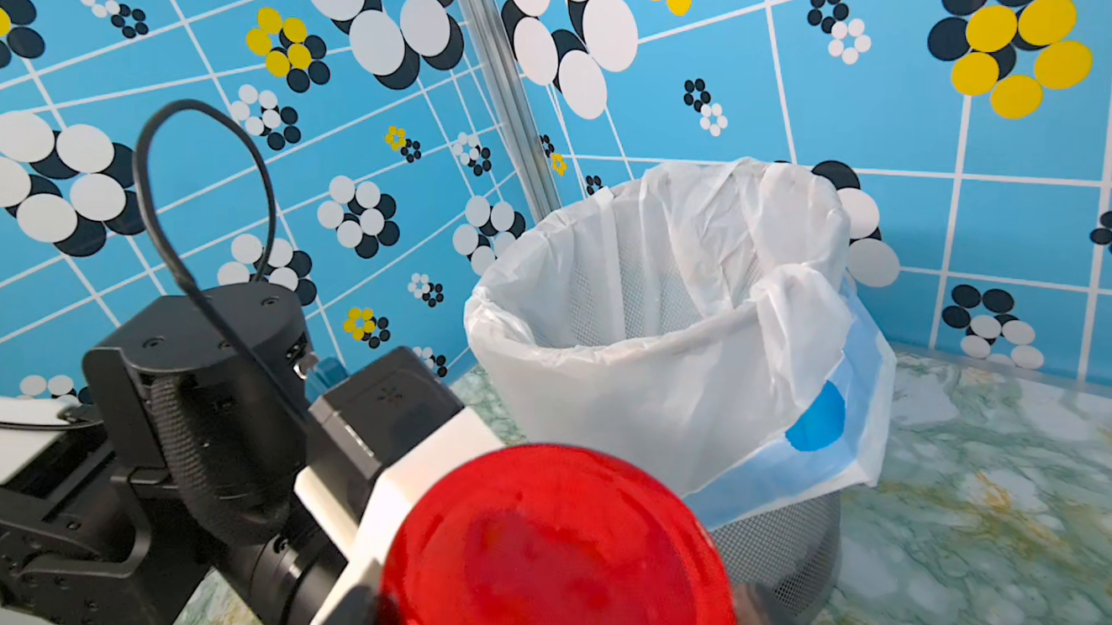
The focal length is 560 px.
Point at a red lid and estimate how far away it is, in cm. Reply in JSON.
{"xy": [555, 620], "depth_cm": 8.4}
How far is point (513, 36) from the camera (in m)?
0.84
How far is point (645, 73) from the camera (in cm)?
70.5
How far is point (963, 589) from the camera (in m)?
0.39
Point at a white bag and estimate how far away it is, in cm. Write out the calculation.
Location: (667, 365)
Endpoints: (508, 406), (846, 260)
Apparent size = √((846 − 508)² + (406 − 260)²) = 368 px
True size ≈ 18.8 cm
Distance from the camera = focal length × true size ÷ apparent size = 560 × 18.8 ÷ 368 = 28.6 cm
